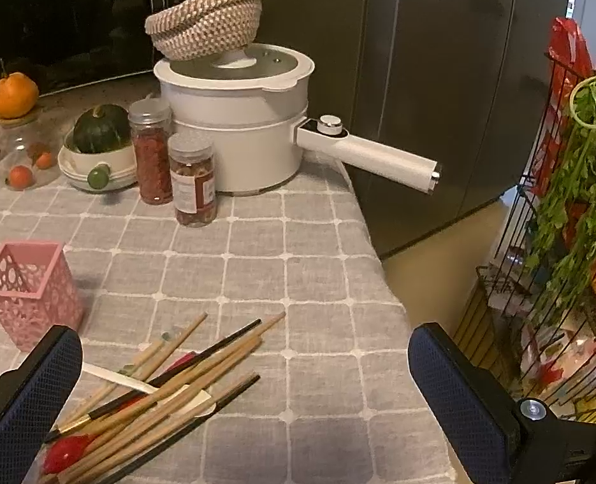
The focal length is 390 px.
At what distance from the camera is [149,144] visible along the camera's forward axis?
1.581ft

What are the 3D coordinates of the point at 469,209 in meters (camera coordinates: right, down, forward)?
(0.516, -0.088, 1.096)

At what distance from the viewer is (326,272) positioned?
47.2cm

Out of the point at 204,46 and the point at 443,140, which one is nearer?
the point at 204,46

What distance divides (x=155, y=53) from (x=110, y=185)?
28.7 centimetres

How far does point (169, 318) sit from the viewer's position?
400mm

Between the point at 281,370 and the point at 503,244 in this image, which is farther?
the point at 503,244

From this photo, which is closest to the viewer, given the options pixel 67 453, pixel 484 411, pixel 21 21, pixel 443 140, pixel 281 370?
pixel 484 411

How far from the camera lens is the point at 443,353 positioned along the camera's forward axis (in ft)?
0.31

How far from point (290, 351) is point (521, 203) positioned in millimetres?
494

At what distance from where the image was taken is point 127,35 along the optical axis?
1.919ft

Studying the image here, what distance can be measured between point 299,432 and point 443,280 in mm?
704

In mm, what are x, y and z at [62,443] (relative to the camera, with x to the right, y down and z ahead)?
(-192, 177, 258)

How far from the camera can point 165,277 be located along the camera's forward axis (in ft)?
1.46

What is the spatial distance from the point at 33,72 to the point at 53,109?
89 millimetres

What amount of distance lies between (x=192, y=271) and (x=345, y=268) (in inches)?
7.27

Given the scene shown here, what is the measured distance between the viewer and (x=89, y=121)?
1.711ft

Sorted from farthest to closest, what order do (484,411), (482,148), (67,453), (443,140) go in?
(482,148), (443,140), (67,453), (484,411)

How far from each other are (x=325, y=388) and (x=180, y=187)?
0.30 m

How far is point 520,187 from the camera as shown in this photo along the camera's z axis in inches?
19.84

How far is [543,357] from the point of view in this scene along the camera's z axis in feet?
1.35

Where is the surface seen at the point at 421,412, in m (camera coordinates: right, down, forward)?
(0.119, 0.161, 0.335)

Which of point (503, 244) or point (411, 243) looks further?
point (411, 243)
